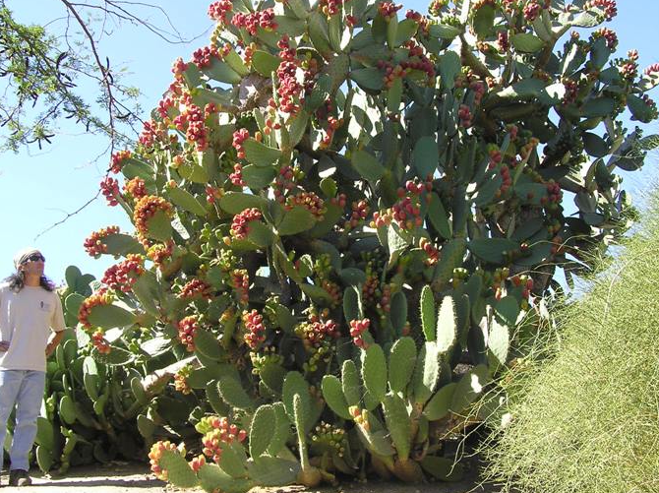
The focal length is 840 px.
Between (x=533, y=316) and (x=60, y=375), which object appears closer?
(x=533, y=316)

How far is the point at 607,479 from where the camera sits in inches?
131

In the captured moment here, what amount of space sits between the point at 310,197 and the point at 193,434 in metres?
2.04

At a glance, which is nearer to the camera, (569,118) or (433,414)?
(433,414)

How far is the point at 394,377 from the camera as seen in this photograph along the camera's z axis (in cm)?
418

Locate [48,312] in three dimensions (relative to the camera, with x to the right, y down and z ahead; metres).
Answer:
(-1.91, 0.45, 5.68)

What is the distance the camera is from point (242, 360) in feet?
16.5

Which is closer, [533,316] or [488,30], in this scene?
[533,316]

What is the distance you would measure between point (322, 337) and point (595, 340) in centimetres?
167

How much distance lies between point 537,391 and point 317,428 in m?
1.30

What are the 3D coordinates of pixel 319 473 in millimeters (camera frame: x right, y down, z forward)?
(-55, 1214, 4497)

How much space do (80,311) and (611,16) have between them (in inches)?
165

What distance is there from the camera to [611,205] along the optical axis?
5828mm

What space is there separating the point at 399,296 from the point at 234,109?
1.76 metres

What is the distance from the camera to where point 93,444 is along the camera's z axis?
5.95 metres

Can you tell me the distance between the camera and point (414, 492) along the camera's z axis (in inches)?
172

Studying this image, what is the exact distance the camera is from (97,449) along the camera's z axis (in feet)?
19.5

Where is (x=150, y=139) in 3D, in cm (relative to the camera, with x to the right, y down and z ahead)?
(-124, -74, 578)

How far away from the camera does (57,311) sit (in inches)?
227

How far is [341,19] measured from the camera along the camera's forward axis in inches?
206

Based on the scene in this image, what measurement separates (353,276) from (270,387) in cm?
78
